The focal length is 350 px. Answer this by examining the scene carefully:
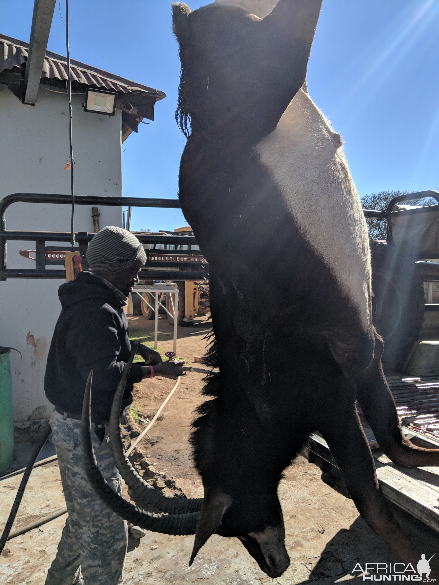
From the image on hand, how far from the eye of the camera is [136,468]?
3.82m

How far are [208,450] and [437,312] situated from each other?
12.1 ft

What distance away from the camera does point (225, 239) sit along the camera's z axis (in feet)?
2.19

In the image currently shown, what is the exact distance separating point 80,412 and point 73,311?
57 cm

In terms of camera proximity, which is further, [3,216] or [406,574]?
[3,216]

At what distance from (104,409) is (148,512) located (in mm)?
1048

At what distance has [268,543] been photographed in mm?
852

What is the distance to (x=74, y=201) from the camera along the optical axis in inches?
82.7

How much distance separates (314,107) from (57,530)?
11.6 feet

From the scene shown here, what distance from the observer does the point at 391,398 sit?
3.46 feet

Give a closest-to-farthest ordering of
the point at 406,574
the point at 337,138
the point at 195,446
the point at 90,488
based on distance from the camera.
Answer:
1. the point at 337,138
2. the point at 195,446
3. the point at 406,574
4. the point at 90,488

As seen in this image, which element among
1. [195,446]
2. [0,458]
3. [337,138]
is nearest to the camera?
[337,138]

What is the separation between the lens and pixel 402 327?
320 centimetres

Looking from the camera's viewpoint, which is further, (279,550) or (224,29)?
(279,550)

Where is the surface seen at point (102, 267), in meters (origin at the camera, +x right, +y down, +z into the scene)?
(-0.65, -0.14, 1.95)

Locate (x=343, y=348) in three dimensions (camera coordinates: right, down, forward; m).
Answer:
(0.26, 0.12, 0.75)

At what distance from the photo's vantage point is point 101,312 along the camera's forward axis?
1.88 m

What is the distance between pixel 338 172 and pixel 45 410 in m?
5.00

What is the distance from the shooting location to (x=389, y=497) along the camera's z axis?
1389 mm

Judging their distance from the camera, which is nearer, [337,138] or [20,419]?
[337,138]

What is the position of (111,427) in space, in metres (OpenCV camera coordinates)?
(-0.33, 0.41, 1.08)

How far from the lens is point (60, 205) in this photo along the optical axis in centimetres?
469

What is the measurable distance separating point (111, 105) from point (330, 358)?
4844 millimetres
